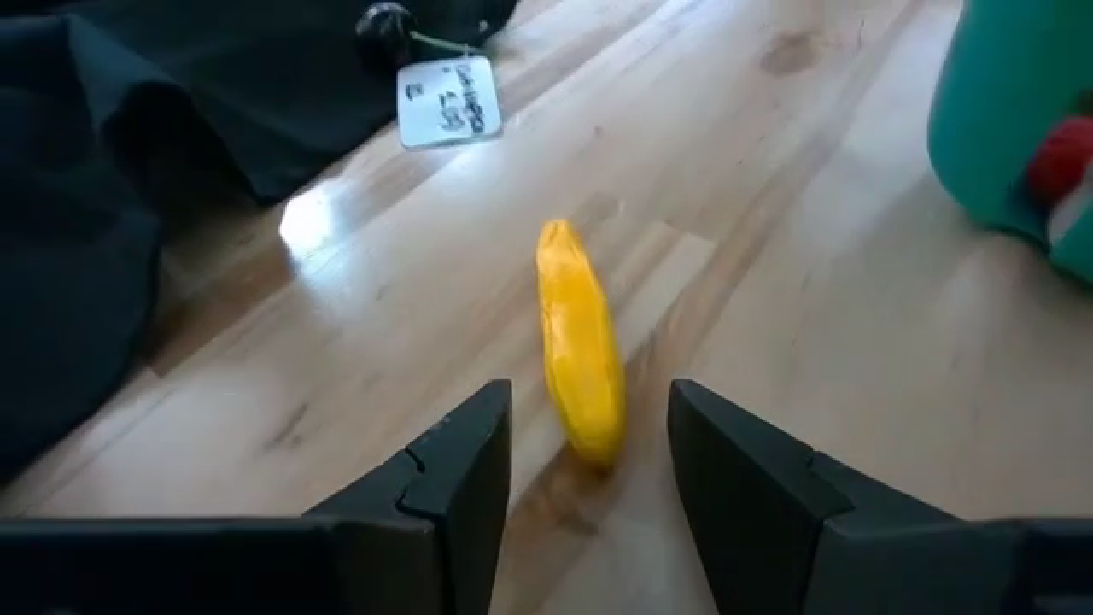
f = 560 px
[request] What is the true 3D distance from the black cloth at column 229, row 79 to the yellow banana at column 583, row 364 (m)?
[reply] Around 0.182 m, point to point.
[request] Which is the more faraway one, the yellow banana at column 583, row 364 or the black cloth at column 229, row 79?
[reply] It's the black cloth.
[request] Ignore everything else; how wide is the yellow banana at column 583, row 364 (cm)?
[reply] Approximately 1.5 cm.
